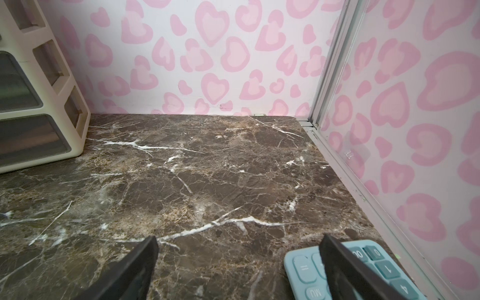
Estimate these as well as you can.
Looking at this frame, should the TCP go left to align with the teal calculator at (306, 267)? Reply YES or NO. NO
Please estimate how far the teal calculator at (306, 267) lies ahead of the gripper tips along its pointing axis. 4.3cm
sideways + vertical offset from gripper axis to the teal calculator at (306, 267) 7.0cm to the right, 9.1cm down
